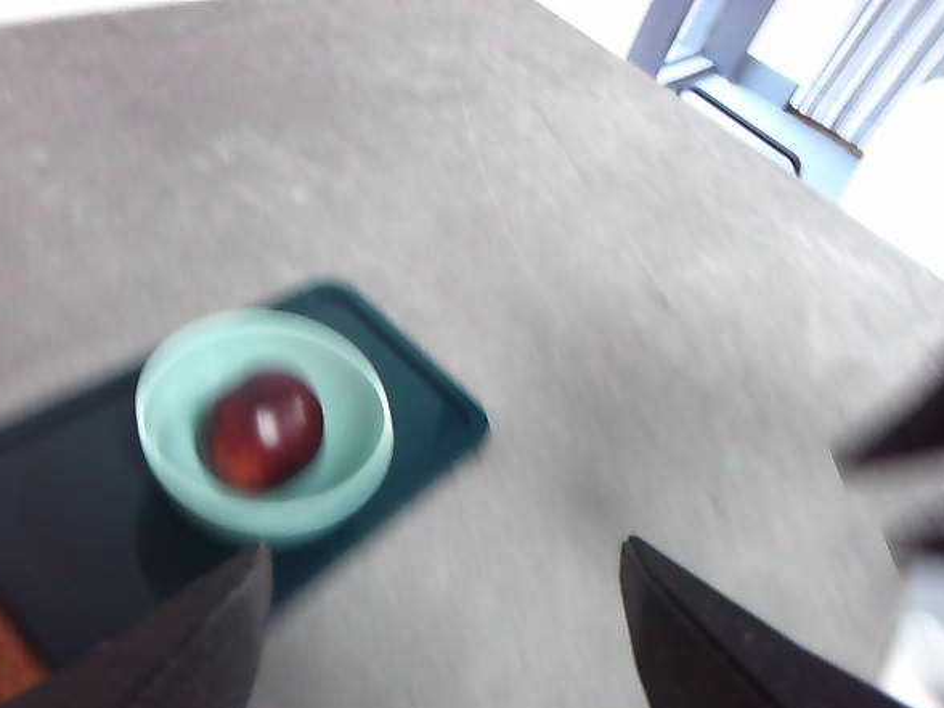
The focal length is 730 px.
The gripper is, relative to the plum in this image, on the right.
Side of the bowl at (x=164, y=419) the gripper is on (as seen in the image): right
